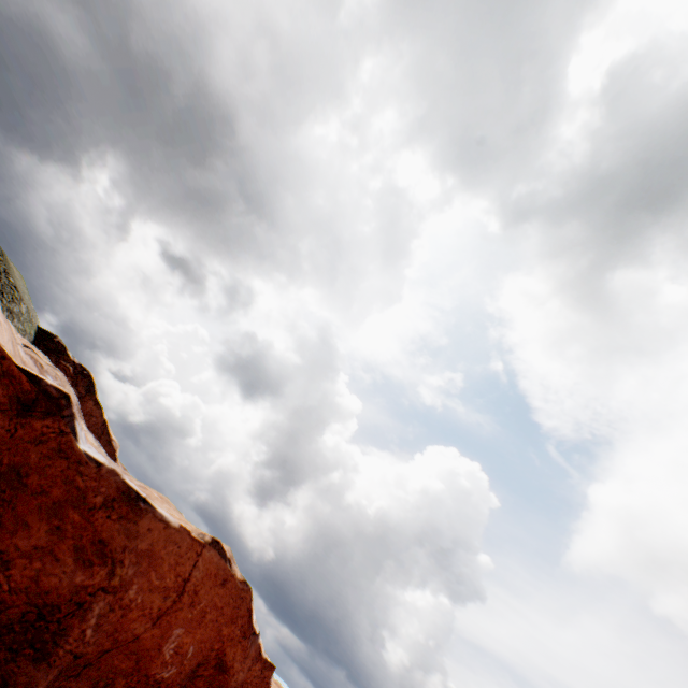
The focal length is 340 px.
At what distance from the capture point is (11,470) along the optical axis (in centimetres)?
1138

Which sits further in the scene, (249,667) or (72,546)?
(249,667)

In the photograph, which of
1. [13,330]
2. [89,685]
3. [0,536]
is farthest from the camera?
[13,330]

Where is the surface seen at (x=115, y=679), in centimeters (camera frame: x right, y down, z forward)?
(-872, 1282, 1312)

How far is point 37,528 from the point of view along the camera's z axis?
11.2 metres

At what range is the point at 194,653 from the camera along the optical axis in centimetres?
1515

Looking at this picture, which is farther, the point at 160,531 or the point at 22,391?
the point at 160,531

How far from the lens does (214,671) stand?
1678cm

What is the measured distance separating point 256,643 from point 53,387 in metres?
17.7

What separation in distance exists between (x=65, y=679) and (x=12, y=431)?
8757 mm

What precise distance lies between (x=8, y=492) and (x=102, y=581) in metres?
4.31

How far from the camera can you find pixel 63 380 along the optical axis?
21719mm

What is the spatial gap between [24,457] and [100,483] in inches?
99.1

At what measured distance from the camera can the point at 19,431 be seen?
11.6 meters

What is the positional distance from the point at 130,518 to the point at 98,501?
1.23 meters

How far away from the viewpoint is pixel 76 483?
11.7 m

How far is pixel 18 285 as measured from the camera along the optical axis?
164 ft

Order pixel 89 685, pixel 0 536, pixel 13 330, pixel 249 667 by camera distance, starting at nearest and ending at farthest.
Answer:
pixel 0 536
pixel 89 685
pixel 13 330
pixel 249 667

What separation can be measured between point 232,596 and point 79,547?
7.98 m

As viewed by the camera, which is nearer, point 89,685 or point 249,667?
point 89,685

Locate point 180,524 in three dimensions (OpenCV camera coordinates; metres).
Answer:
(-6.58, 7.22, 13.80)

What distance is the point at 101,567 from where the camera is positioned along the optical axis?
38.8 feet

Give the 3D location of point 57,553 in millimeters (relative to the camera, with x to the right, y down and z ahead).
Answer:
(-9473, 6914, 11375)
